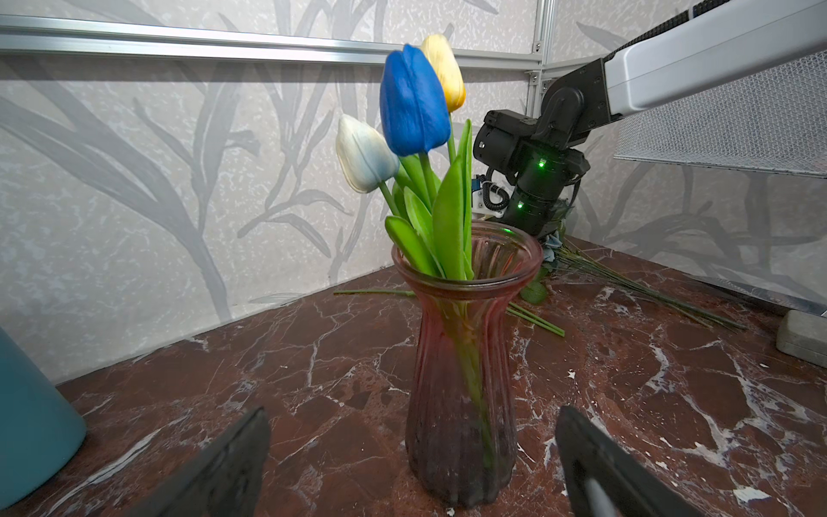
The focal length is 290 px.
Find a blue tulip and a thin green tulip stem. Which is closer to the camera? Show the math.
Blue tulip: at (411, 95), depth ≈ 11.8 cm
Thin green tulip stem: at (426, 169), depth ≈ 14.7 cm
Comparison: 11.8 < 14.7
Closer to the camera: blue tulip
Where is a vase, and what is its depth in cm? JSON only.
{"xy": [461, 429], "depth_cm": 22.1}
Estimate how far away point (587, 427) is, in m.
0.081
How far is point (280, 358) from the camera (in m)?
0.420
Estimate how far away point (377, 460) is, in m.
0.293
